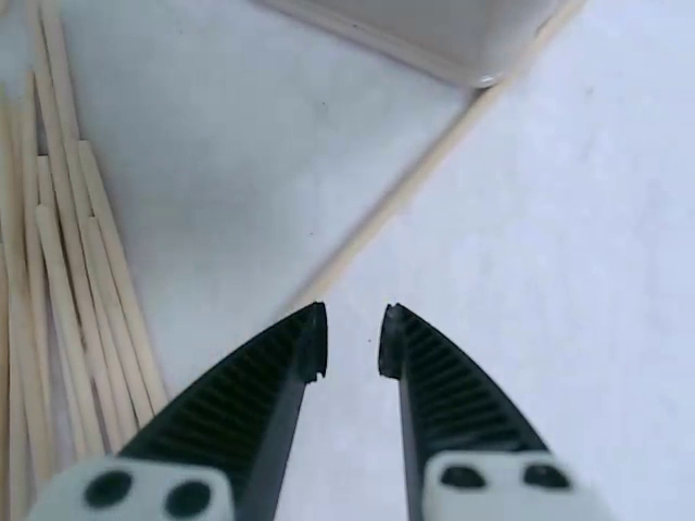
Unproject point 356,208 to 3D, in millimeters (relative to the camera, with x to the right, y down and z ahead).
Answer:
(0, -19, 180)

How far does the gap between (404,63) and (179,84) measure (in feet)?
0.270

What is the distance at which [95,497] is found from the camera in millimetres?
69

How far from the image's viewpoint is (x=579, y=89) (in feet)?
0.591

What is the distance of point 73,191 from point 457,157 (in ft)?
0.459

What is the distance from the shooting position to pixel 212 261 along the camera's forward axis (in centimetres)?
18.0

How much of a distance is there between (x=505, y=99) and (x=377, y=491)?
0.152m

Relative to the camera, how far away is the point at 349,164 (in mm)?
180

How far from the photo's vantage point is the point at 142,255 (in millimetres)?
179

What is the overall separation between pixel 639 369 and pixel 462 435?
12.9 centimetres

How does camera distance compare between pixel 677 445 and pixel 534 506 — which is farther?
pixel 677 445

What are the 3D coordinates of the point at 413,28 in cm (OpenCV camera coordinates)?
(1.8, -7.5, 15.8)

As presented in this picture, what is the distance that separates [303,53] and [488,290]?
0.110m

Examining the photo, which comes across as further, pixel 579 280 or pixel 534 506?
pixel 579 280

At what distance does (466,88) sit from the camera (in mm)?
180

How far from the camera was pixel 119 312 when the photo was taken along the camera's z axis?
178 millimetres

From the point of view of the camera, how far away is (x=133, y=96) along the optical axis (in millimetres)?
179

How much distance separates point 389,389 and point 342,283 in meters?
0.043

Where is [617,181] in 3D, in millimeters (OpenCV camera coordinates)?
(95, -29, 181)

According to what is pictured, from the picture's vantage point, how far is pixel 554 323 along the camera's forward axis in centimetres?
18.1
